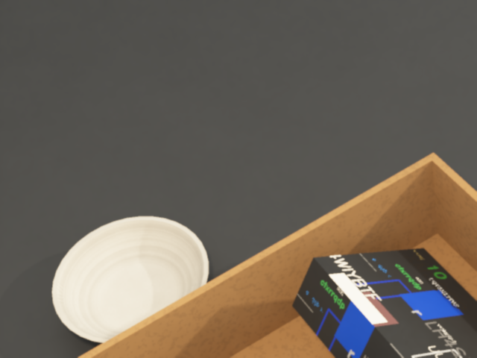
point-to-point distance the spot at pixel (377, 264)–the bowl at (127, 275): 19.2 centimeters.
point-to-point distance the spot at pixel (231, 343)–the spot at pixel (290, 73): 27.0 centimeters.
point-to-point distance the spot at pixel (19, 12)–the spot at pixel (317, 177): 35.3 centimeters.
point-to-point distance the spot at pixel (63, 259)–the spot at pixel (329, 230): 19.5 centimeters.
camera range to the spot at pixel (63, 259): 81.4 centimeters.
